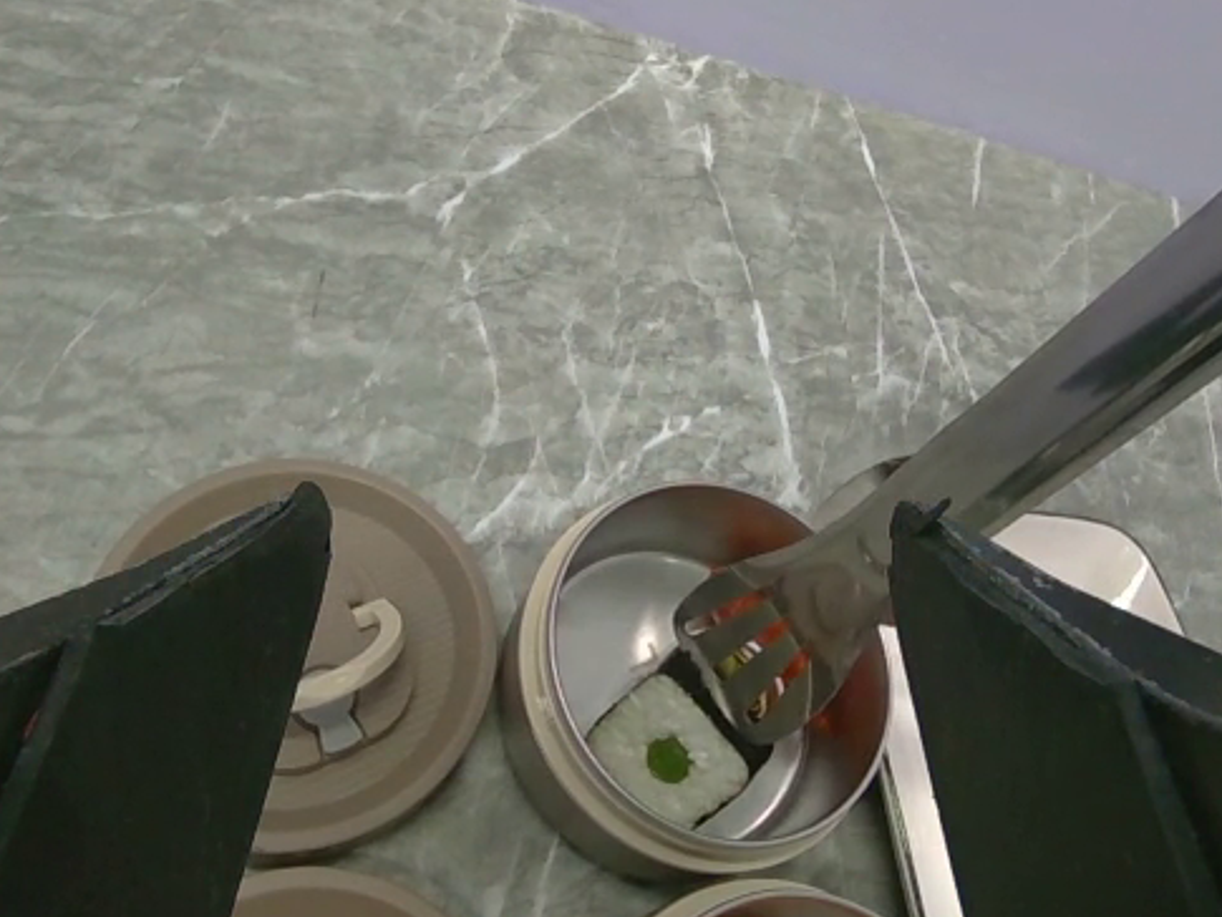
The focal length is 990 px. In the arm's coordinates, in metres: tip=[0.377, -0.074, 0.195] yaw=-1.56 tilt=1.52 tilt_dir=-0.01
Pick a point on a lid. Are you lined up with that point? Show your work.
Lid: pixel (391, 696)
Spot straight below the gripper: (414, 788)
Gap right in the picture: about -0.011 m
Gap up in the picture: about 0.024 m
Picture right, in the arm's axes = (cos(yaw), sin(yaw)) = (cos(-1.56), sin(-1.56)) = (0.011, -1.000)
Picture up, in the arm's axes = (-sin(yaw), cos(yaw)) = (1.000, 0.011)
Move = gap right * picture right + gap up * picture up = -0.011 * (0.011, -1.000) + 0.024 * (1.000, 0.011) = (0.024, 0.011) m
Goal = tip + move = (0.377, -0.074) + (0.024, 0.011) = (0.401, -0.063) m
Length of the move = sqrt(0.024^2 + 0.011^2) = 0.026 m
Lined up (within 0.02 m)? 0.026 >= 0.02, so no
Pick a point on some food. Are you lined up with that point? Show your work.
Food: pixel (656, 741)
Spot straight below the gripper: (414, 788)
Gap right in the picture: about 0.063 m
Gap up in the picture: about 0.014 m
Picture right, in the arm's axes = (cos(yaw), sin(yaw)) = (cos(-1.56), sin(-1.56)) = (0.011, -1.000)
Picture up, in the arm's axes = (-sin(yaw), cos(yaw)) = (1.000, 0.011)
Move = gap right * picture right + gap up * picture up = 0.063 * (0.011, -1.000) + 0.014 * (1.000, 0.011) = (0.015, -0.063) m
Goal = tip + move = (0.377, -0.074) + (0.015, -0.063) = (0.392, -0.137) m
Length of the move = sqrt(0.015^2 + (-0.063)^2) = 0.065 m
Lined up (within 0.02 m)? 0.065 >= 0.02, so no
